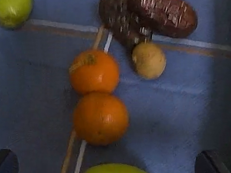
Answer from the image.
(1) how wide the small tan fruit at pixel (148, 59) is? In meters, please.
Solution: 0.023 meters.
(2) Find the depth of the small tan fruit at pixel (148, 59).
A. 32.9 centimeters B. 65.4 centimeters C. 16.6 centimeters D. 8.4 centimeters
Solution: C. 16.6 centimeters
